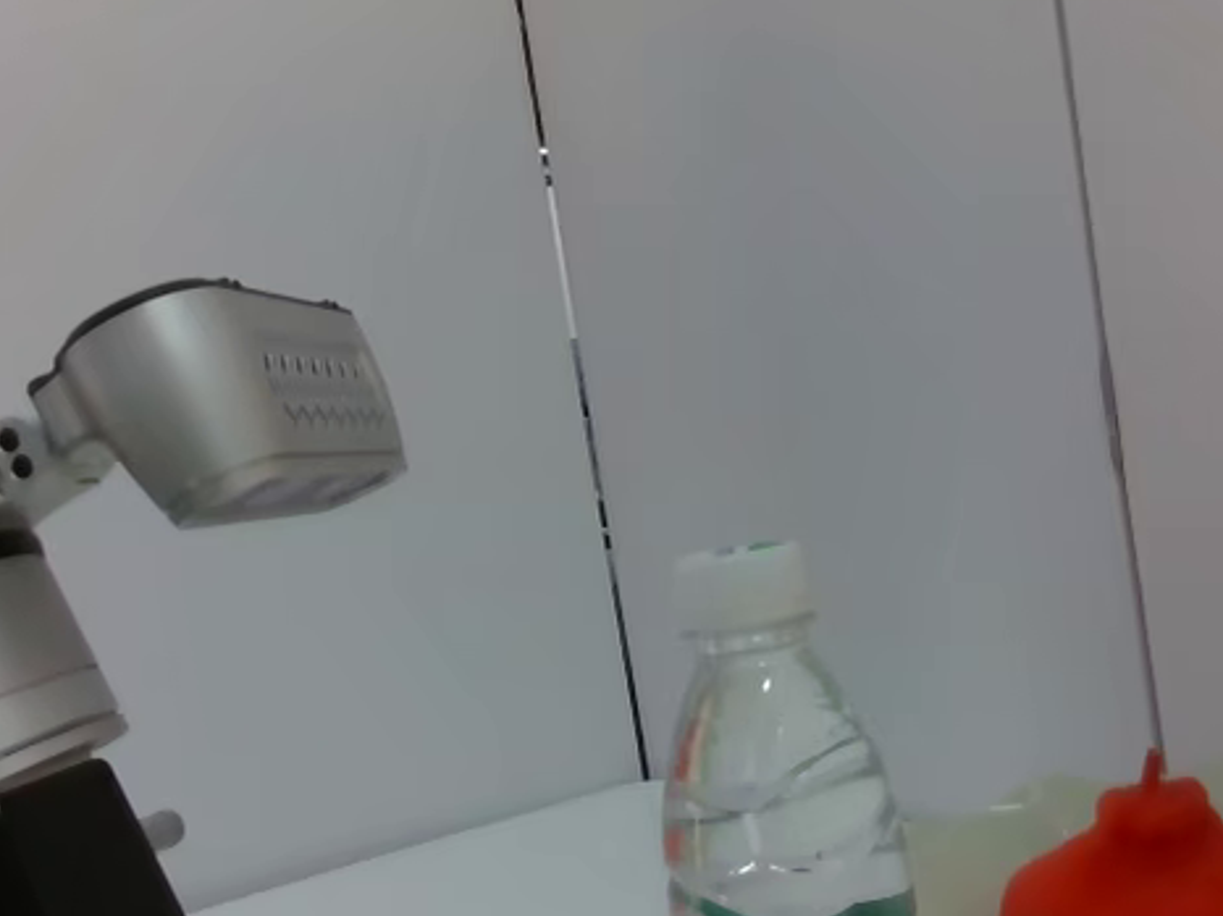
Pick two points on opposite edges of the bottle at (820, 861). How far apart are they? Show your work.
True size ≈ 5.9 cm
Endpoints: (669, 886), (904, 848)
Size in pixels = √((904 − 669)² + (886 − 848)²) = 238 px
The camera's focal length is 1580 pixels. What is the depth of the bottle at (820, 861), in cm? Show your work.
Depth = focal length × true size / size in pixels = 1580 × 5.9 / 238 = 39.2 cm
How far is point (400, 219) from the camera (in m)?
0.919
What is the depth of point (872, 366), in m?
0.768
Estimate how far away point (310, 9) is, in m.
0.893
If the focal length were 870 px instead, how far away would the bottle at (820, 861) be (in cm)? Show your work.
Depth = focal length × true size / size in pixels = 870 × 5.9 / 238 = 21.6 cm
